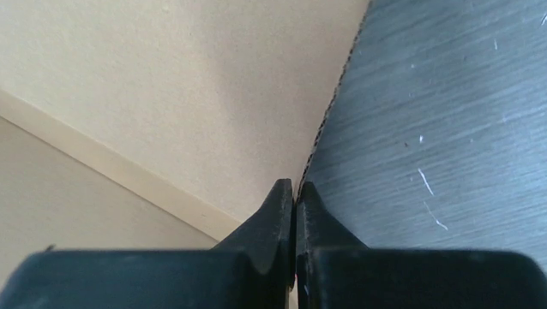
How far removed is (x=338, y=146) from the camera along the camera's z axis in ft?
0.735

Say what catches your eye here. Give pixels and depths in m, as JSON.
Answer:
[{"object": "cardboard", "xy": [156, 63], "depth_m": 0.202}]

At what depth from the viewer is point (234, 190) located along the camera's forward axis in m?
0.209

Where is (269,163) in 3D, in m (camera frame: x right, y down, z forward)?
(-0.001, 0.005, 0.196)

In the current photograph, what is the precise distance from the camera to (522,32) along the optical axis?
180mm

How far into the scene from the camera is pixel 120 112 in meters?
0.220

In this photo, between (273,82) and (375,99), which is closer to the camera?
(273,82)

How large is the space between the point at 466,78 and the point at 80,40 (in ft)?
0.708

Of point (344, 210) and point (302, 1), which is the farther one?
point (344, 210)

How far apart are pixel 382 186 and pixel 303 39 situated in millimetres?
100

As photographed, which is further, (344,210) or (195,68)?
(344,210)

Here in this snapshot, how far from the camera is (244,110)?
0.193 meters

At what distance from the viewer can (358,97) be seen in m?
0.215

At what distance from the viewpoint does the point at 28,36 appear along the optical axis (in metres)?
0.227

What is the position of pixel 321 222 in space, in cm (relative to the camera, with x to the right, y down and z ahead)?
(1.3, 1.8, 9.8)

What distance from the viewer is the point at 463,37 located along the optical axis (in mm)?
190

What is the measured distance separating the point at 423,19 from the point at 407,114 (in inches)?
2.09

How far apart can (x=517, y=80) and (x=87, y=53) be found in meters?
0.235
